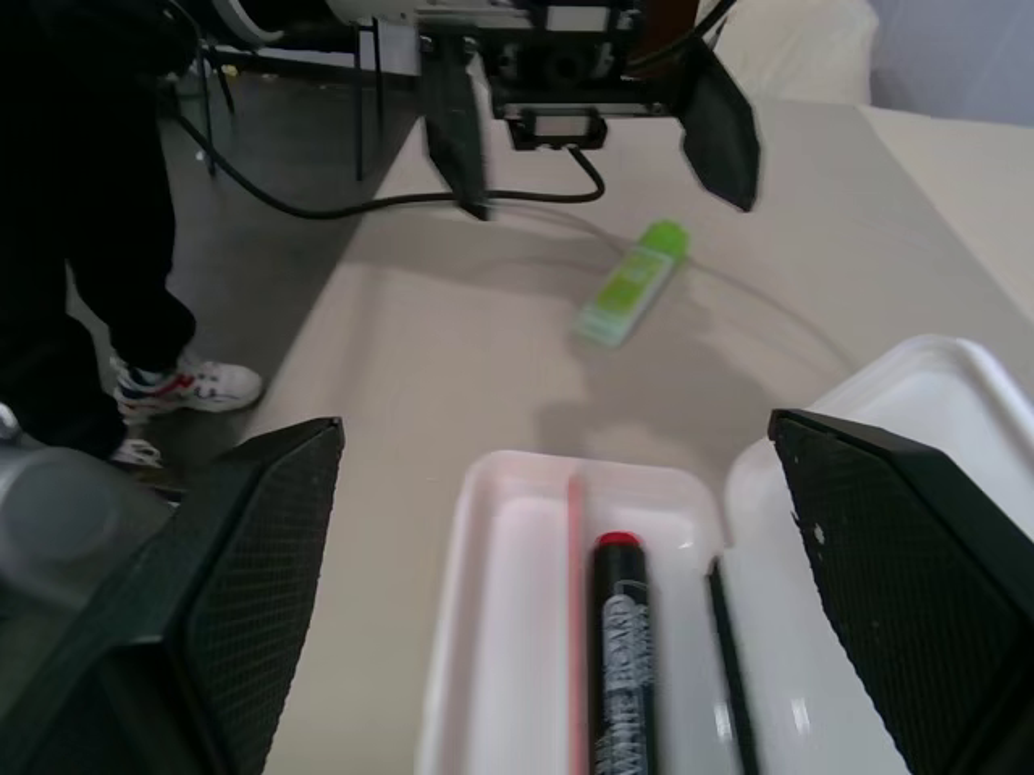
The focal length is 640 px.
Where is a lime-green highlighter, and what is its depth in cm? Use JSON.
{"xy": [608, 318], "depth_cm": 31.4}
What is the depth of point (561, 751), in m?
0.18
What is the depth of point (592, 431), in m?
0.27
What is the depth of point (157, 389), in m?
1.23
